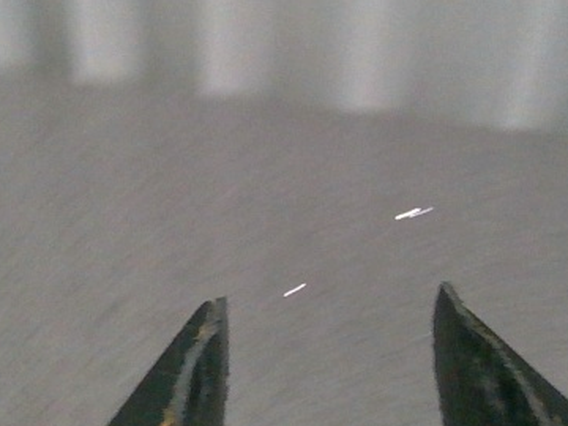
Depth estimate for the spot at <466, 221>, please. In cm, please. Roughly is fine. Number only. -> 48
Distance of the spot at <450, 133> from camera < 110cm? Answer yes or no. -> Yes
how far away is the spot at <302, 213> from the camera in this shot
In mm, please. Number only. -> 476
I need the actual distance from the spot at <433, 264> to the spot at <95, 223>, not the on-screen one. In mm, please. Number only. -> 241
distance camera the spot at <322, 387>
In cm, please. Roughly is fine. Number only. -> 34
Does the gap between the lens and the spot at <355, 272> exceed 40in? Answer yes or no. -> No
